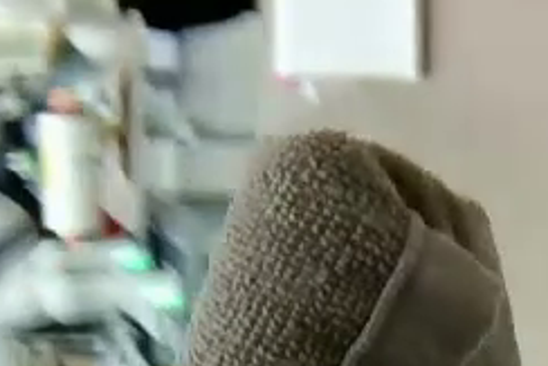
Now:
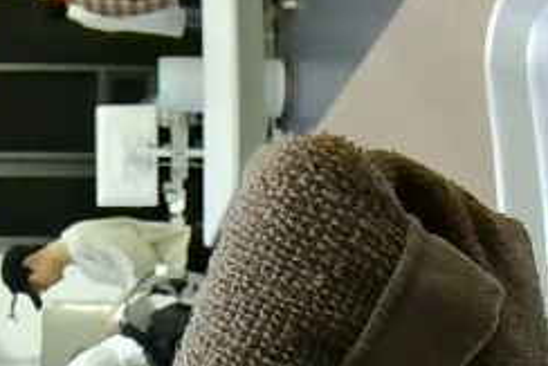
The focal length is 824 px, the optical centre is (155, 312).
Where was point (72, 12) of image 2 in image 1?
out of view
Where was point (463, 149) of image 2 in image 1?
out of view
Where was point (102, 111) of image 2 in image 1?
out of view
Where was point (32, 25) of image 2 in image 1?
out of view
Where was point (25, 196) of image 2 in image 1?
out of view
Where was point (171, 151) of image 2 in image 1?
out of view
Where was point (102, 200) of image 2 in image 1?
out of view
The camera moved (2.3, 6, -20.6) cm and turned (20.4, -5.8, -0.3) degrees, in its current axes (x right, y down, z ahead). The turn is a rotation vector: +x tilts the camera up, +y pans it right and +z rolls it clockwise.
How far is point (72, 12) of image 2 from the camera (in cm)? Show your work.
In image 1: out of view, so can't triangulate
Depth ≈ 522.9 cm
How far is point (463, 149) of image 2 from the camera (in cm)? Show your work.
In image 1: out of view, so can't triangulate
Depth ≈ 61.7 cm
